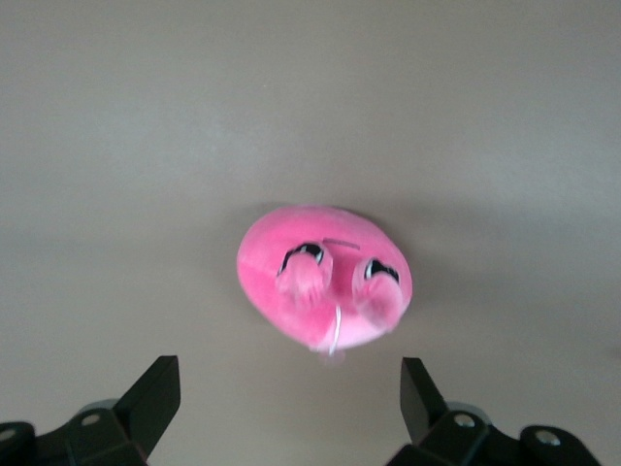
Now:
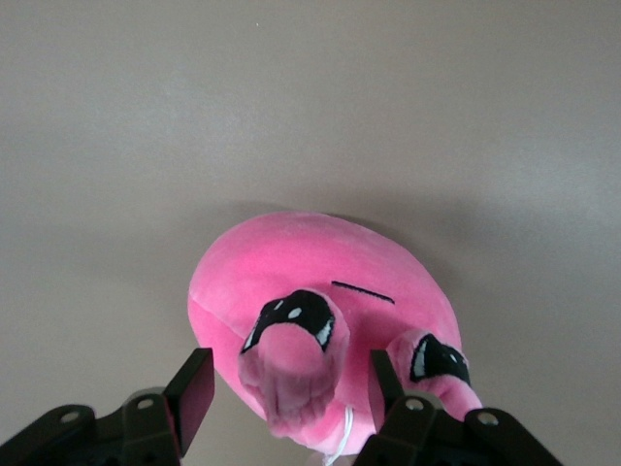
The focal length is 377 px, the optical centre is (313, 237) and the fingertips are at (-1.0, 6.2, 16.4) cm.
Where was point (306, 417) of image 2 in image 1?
[312, 298]
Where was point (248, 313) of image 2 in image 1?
[278, 260]
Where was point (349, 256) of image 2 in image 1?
[333, 225]
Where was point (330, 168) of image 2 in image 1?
[321, 175]
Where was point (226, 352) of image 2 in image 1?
[267, 286]
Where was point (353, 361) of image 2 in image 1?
[336, 278]
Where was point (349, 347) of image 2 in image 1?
[333, 270]
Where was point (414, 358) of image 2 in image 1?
[366, 269]
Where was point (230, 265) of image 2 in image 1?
[264, 237]
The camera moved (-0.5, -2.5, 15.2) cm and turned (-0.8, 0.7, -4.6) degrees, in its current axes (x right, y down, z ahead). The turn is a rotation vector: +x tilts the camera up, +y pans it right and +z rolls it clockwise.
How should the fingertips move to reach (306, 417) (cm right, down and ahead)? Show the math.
Same point in image 1: (312, 298)
Lens distortion: small
Corrected for the turn = (312, 298) rotated by (0.8, -0.7, 4.6) degrees = (303, 292)
Parallax in y = 292 − 417 = -125 px
Pixels from centre = 292 − 237 = 55 px
Depth = (focal length × move down − pixels from centre × move ahead) / parallax = (377 × (-2.5) − 55 × 15.2) / (-125) = (-942.5 − 836) / (-125) = -1778.5 / (-125) = 14.2 cm
Right of the camera = (x − centre x) × depth / focal length = (306 − 313) × 14.2 / 377 = -0.3 cm
Down from the camera = (y − centre y) × depth / focal length = (417 − 237) × 14.2 / 377 = 6.8 cm
From the fingertips = (right, down, depth) − fingertips = (-0.3, 6.8, 14.2) − (-1.0, 6.2, 16.4) = (0.7, 0.6, -2.2) cm
Between the fingers? yes
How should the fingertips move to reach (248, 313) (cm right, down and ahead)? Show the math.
Same point in image 1: (278, 260)
Lens distortion: small
Corrected for the turn = (278, 260) rotated by (0.8, -0.7, 4.6) degrees = (272, 252)
Parallax in y = 252 − 313 = -61 px
Pixels from centre = 252 − 237 = 15 px
Depth = (focal length × move down − pixels from centre × move ahead) / parallax = (377 × (-2.5) − 15 × 15.2) / (-61) = (-942.5 − 228) / (-61) = -1170.5 / (-61) = 19.2 cm
Right of the camera = (x − centre x) × depth / focal length = (248 − 313) × 19.2 / 377 = -3.3 cm
Down from the camera = (y − centre y) × depth / focal length = (313 − 237) × 19.2 / 377 = 3.9 cm
From the fingertips = (right, down, depth) − fingertips = (-3.3, 3.9, 19.2) − (-1.0, 6.2, 16.4) = (-2.3, -2.3, 2.8) cm
Between the fingers? no
